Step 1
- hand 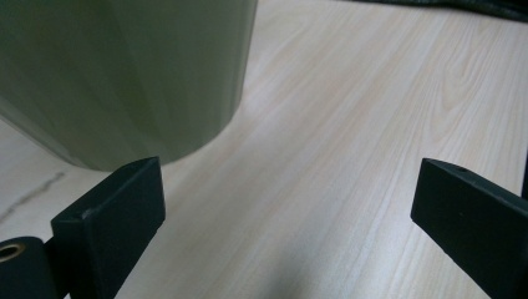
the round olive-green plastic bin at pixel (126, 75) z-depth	11.5 cm
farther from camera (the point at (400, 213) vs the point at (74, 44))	the point at (400, 213)
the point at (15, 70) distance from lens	10.1 cm
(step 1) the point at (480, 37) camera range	30.3 cm
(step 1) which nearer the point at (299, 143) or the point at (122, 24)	the point at (122, 24)
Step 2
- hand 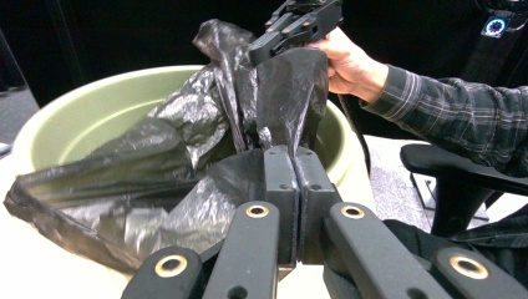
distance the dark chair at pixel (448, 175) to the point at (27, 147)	58.6 cm
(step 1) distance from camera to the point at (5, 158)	18.0 cm
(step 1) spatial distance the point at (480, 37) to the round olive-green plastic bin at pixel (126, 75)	36.8 cm
